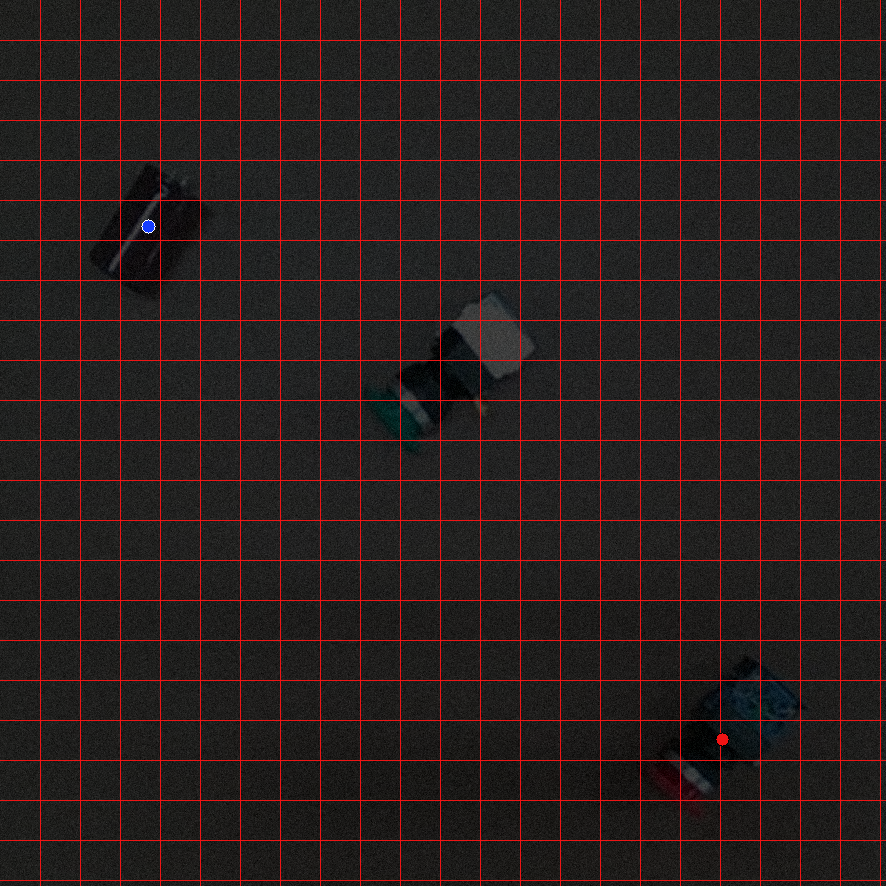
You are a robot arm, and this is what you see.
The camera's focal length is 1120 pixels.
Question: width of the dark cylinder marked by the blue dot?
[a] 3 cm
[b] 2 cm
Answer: a

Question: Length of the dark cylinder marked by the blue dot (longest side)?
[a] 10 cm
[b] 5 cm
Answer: b

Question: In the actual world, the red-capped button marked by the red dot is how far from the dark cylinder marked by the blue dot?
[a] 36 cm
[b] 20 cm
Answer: a

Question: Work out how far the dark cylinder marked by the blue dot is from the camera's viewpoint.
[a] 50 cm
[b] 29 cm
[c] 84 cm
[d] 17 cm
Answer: a

